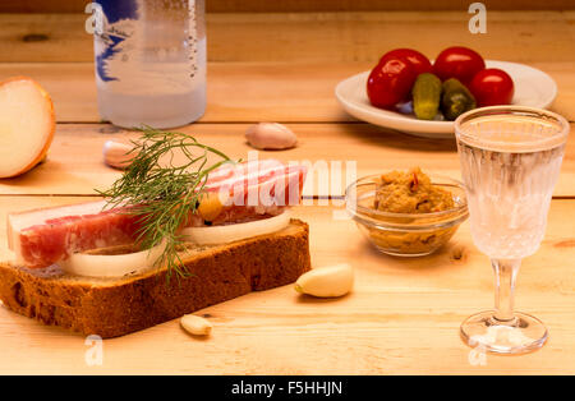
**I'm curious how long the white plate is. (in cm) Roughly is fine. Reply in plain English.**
The maximum extent of the white plate is roughly 14 cm.

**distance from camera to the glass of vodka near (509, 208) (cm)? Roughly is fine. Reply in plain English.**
The z-distance from the camera to the glass of vodka near (509, 208) is 64 cm.

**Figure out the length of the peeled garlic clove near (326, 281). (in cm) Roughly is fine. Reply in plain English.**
Along its longest axis, the peeled garlic clove near (326, 281) measures 3 cm.

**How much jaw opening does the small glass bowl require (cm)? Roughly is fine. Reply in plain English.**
The physical width of the small glass bowl comes out to 6 cm.

